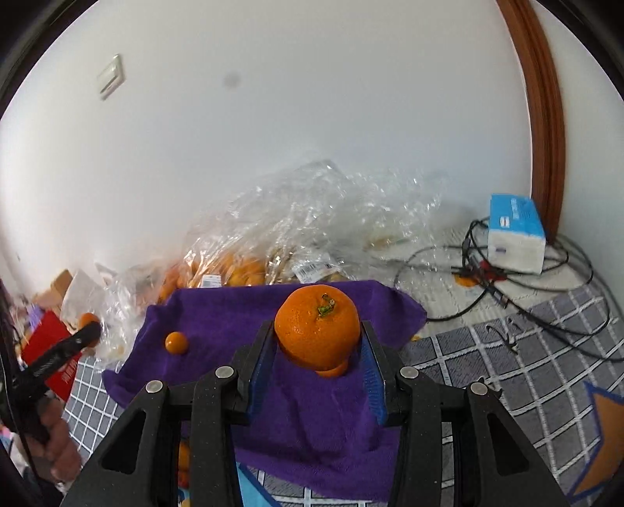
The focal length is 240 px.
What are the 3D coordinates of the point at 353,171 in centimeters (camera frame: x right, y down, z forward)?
(5.8, -15.3, 36.4)

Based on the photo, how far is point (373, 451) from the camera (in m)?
0.12

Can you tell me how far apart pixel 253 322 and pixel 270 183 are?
0.22 m

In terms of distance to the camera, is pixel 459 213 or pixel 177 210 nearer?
pixel 459 213

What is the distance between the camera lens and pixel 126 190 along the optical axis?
0.40 meters

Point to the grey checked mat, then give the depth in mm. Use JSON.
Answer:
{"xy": [507, 351], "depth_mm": 171}

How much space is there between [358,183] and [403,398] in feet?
0.94

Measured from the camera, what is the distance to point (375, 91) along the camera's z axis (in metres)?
0.29

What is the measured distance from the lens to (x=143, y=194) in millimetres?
408

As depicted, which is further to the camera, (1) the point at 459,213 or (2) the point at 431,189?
(1) the point at 459,213

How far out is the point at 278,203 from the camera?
0.37m

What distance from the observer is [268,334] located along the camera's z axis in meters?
0.10

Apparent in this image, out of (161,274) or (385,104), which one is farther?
(161,274)

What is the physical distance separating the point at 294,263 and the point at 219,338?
146 mm

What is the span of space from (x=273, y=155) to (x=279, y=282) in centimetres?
20.8

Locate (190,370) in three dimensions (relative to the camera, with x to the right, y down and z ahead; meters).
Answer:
(-0.161, 0.134, 0.257)

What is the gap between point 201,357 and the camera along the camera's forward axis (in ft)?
0.90

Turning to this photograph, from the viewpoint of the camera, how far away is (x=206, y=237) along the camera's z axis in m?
0.39
